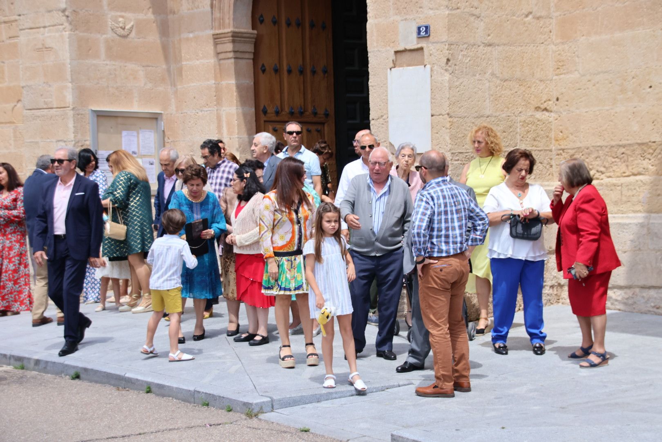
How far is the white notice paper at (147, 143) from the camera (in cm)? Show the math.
Opposite edges: (146, 129), (146, 154)
True size ≈ 34.0 cm
Apparent size = 154 - 129 = 25 px
Focal length ≈ 870 px
Depth = focal length × true size / apparent size = 870 × 34.0 / 25 = 1183.2 cm
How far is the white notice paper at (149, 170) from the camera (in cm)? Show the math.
Opposite edges: (149, 158), (150, 183)
True size ≈ 32.9 cm
Apparent size = √((150 - 149)² + (183 - 158)²) = 25 px
Depth = focal length × true size / apparent size = 870 × 32.9 / 25 = 1144.9 cm
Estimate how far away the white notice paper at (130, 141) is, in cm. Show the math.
Opposite edges: (133, 130), (133, 155)
True size ≈ 32.8 cm
Apparent size = 155 - 130 = 25 px
Depth = focal length × true size / apparent size = 870 × 32.8 / 25 = 1141.4 cm
